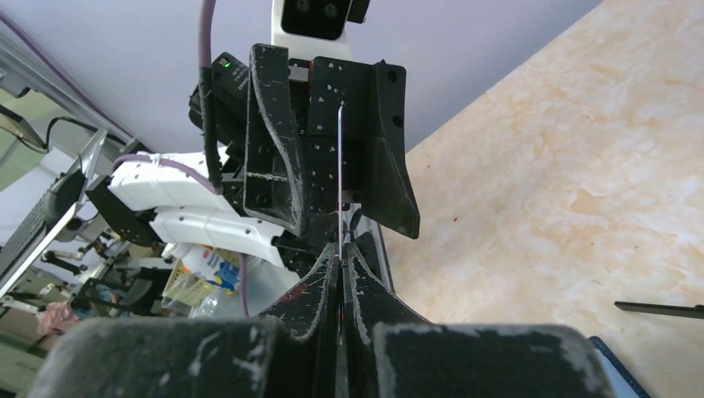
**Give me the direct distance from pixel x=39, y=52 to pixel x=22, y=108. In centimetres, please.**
~11.8 cm

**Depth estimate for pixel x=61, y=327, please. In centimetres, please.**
~262.3 cm

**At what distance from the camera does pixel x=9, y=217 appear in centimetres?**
~268.7 cm

